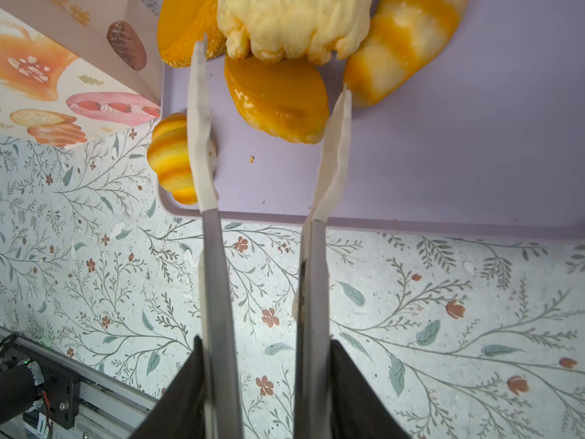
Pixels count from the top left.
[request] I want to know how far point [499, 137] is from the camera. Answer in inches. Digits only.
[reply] 7.5
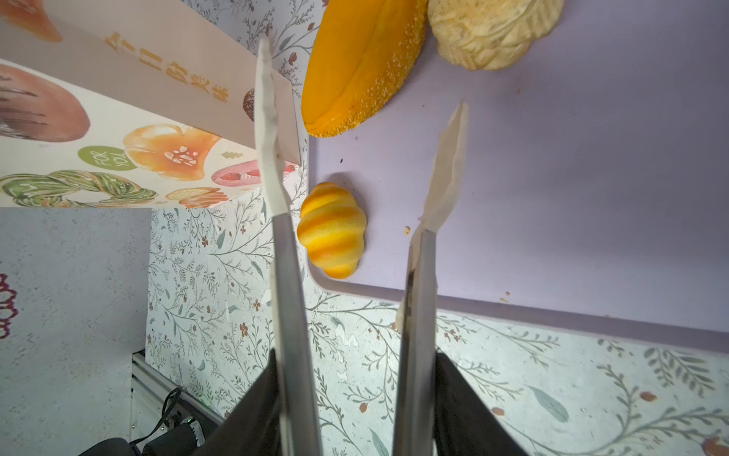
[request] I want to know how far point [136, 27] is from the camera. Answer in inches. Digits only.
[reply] 7.3
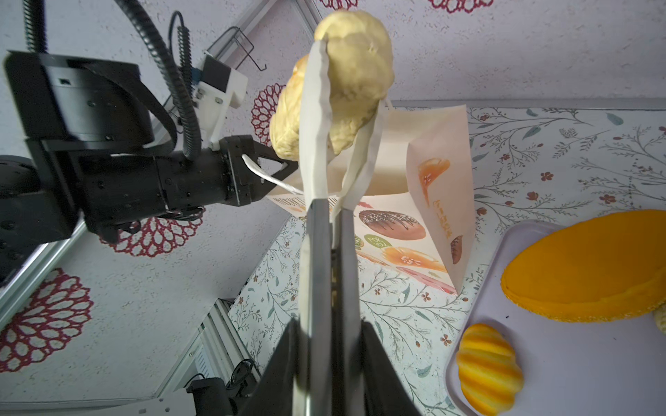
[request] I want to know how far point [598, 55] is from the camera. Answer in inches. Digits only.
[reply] 14.8
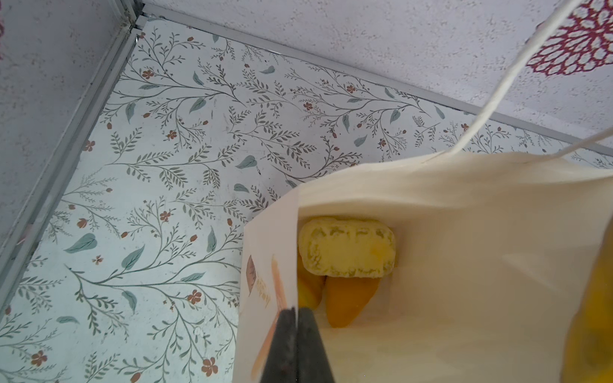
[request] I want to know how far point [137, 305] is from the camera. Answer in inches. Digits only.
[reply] 11.9
